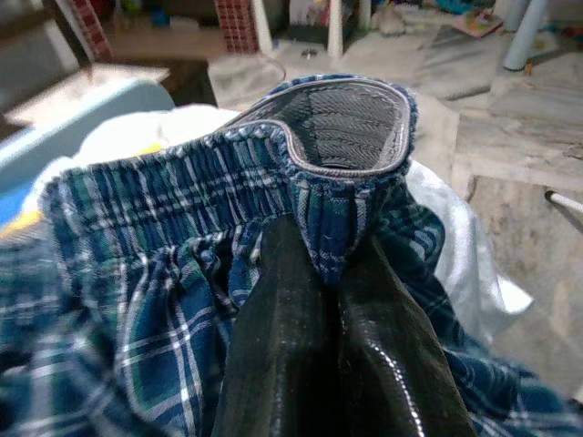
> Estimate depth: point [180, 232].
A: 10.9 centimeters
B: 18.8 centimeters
A
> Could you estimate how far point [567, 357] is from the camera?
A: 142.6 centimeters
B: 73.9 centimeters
B
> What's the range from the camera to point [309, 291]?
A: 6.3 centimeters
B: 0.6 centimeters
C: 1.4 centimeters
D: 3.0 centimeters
A
